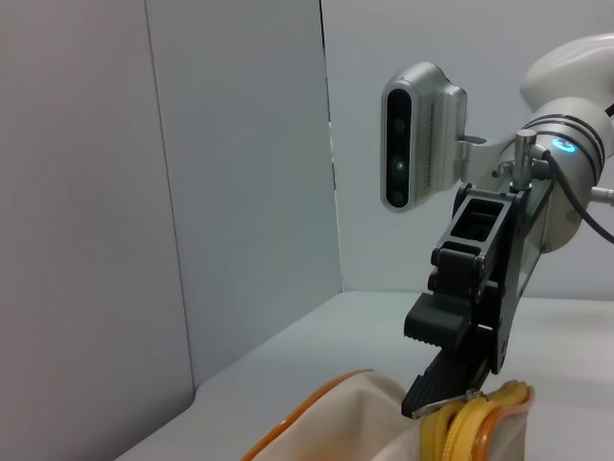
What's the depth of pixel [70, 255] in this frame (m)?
0.495 m
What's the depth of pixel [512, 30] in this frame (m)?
0.808 m
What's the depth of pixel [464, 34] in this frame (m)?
0.836 m
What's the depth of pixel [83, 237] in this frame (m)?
0.508 m
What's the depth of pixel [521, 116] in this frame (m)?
0.824 m
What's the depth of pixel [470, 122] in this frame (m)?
0.855 m
